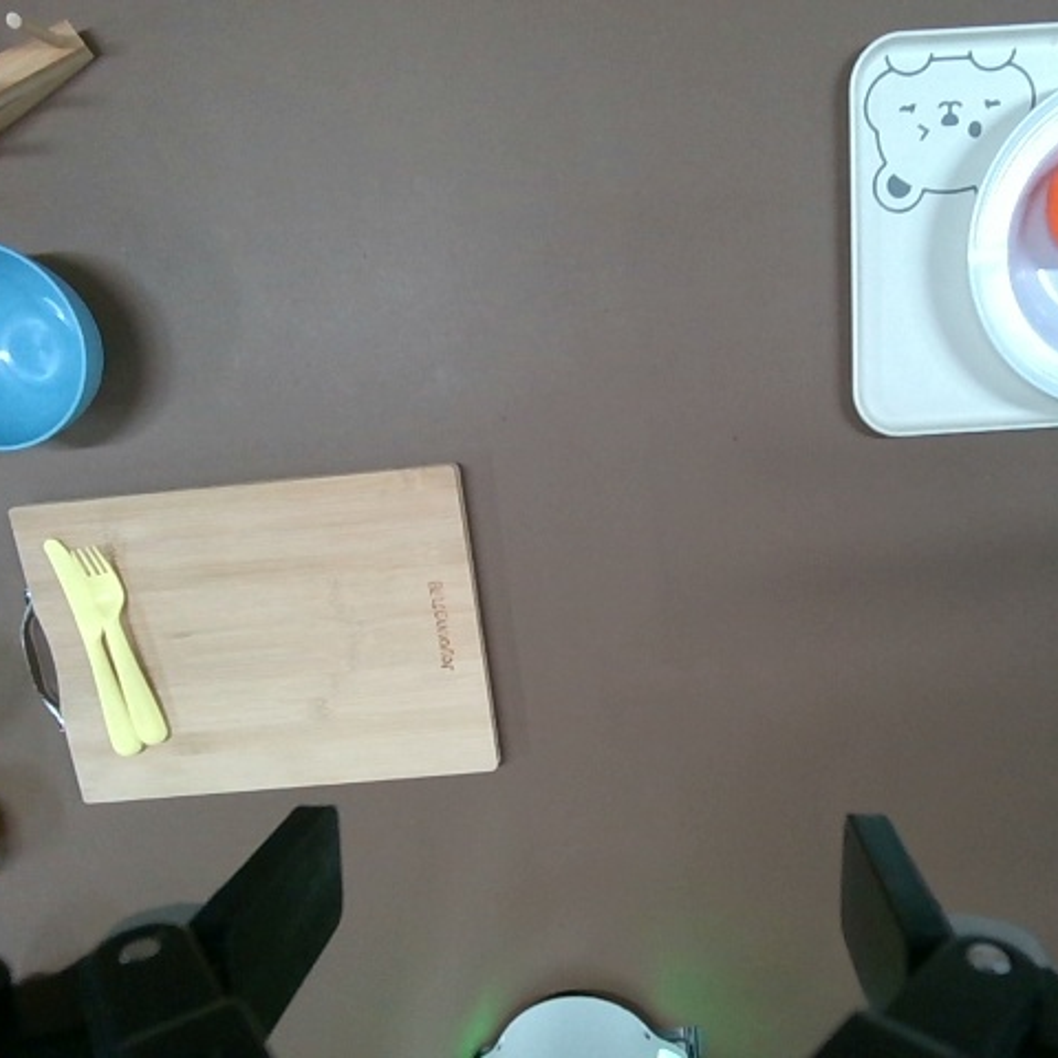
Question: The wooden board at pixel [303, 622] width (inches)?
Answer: 12.7

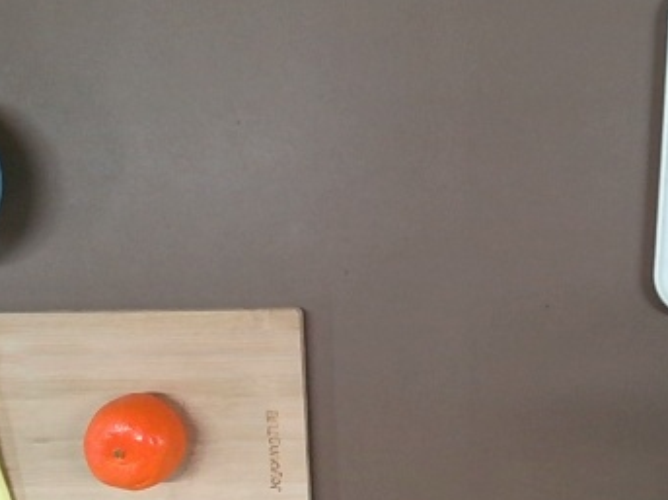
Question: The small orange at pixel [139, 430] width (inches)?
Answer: 3.0

